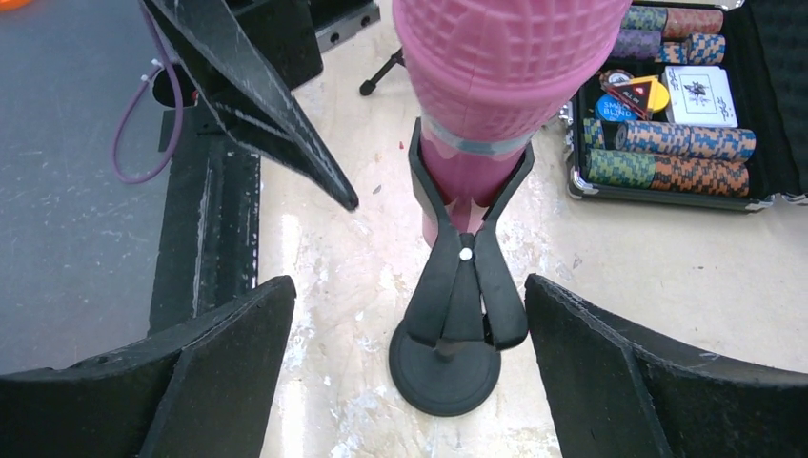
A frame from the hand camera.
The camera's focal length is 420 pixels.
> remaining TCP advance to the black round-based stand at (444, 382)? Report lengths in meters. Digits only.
0.084
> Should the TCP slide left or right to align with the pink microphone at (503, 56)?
right
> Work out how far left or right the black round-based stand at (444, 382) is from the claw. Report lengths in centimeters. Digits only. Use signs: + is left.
-3.3
